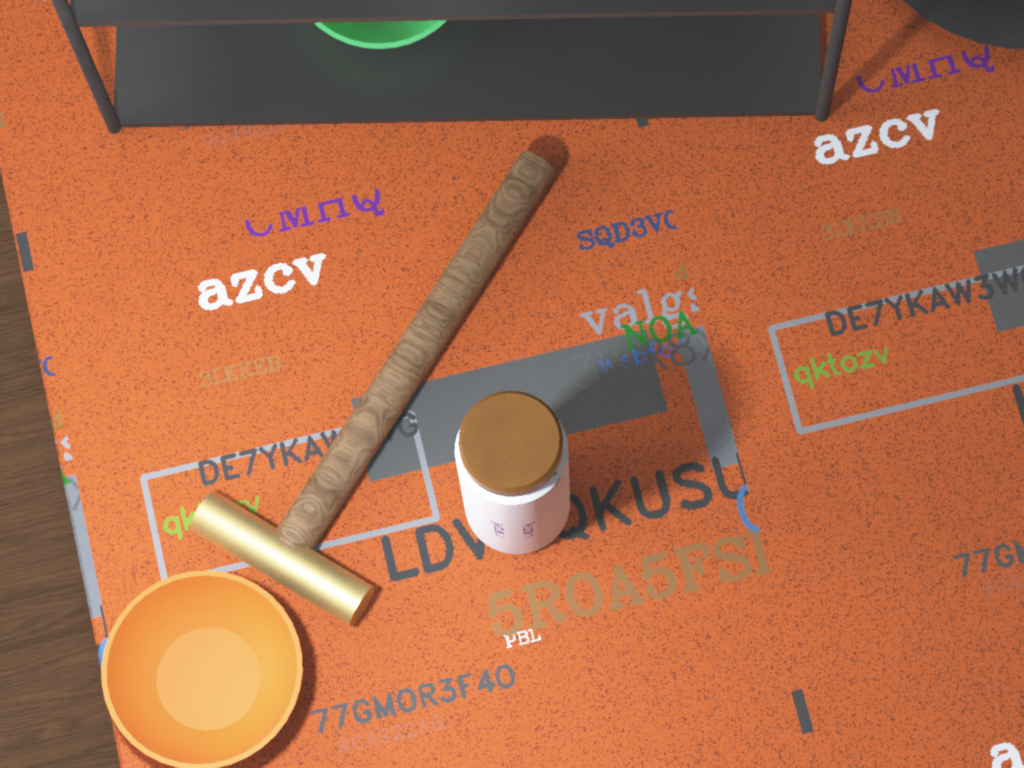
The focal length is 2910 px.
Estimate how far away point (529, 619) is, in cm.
168.6
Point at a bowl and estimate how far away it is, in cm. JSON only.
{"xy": [201, 669], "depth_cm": 167.9}
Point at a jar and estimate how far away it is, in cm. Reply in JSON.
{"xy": [514, 472], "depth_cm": 156.2}
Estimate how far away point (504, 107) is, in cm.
177.0
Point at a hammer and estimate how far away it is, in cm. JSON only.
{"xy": [373, 417], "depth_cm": 169.6}
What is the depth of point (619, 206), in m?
1.756
